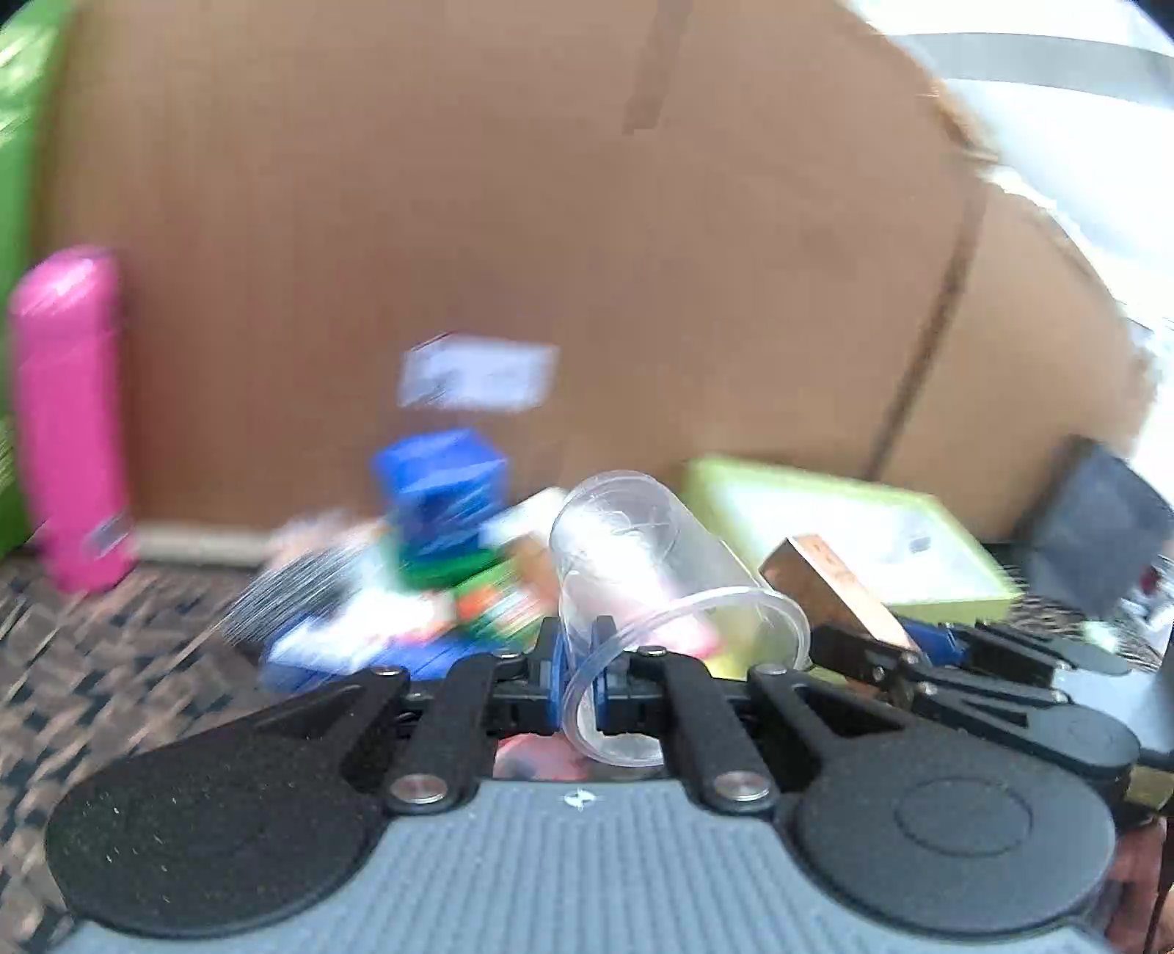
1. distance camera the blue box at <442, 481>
Approx. 0.284 m.
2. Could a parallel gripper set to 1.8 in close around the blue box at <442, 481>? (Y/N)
N.
